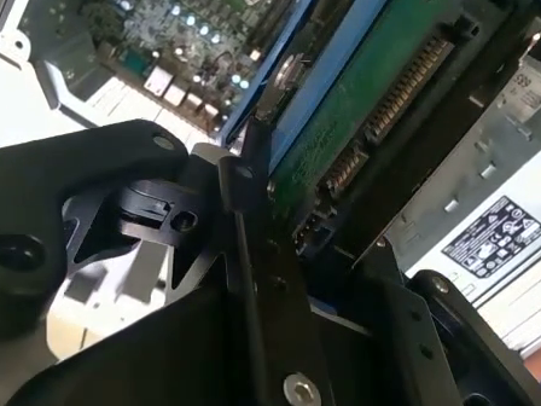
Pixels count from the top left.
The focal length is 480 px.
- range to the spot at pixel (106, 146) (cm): 9.6
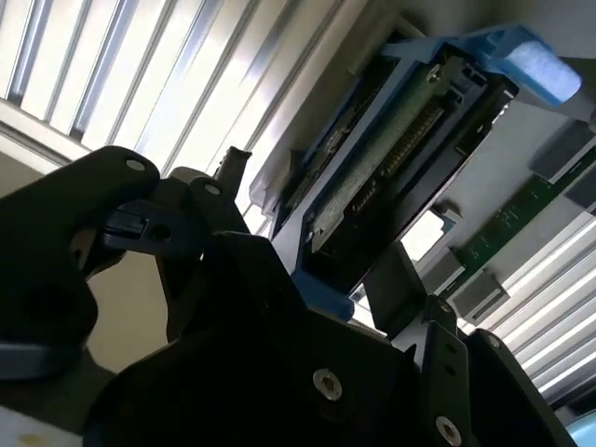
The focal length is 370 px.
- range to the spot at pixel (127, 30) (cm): 21.0
